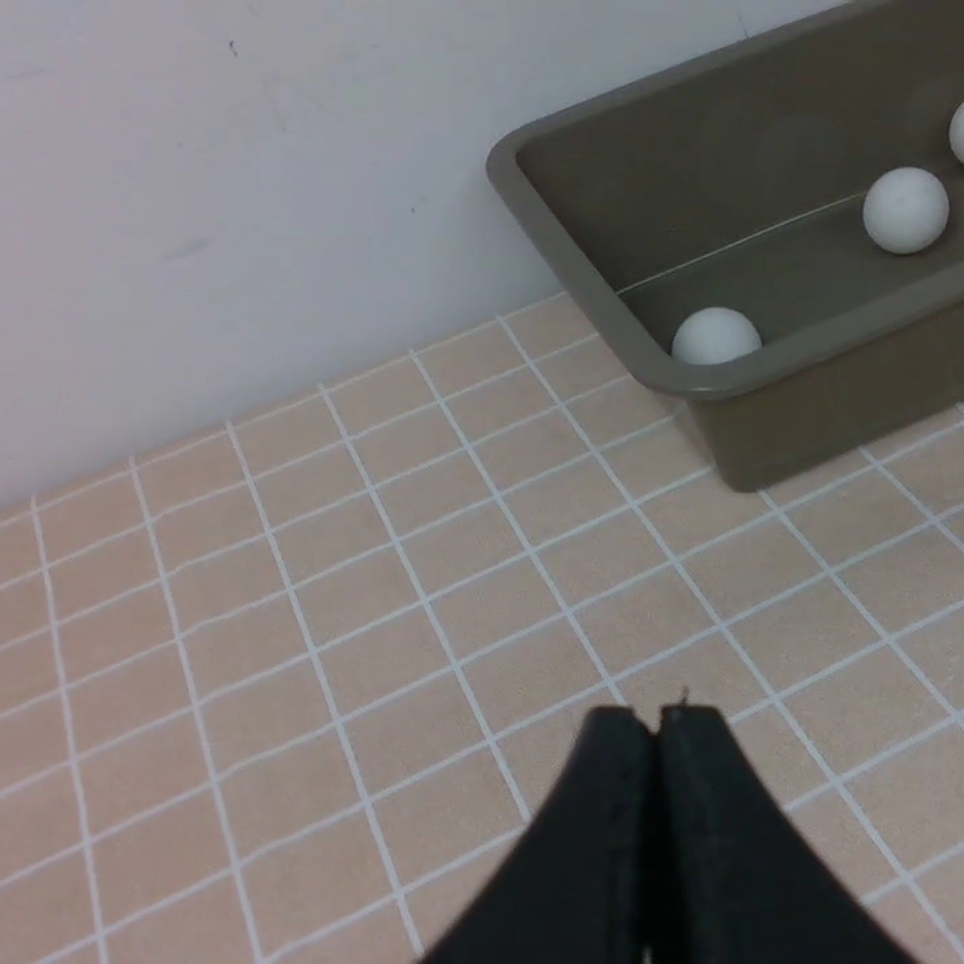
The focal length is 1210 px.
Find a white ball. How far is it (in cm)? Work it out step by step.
Pixel: (907, 205)
Edge pixels: (862, 210), (948, 210)
Span in pixels = 948 - 862 = 86 px
True span ≈ 4.0 cm
Depth = focal length · true span / span in pixels = 1210 · 4.0 / 86 = 56.3 cm
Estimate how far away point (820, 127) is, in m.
0.613
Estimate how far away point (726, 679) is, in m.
0.434
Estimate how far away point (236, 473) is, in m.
0.564
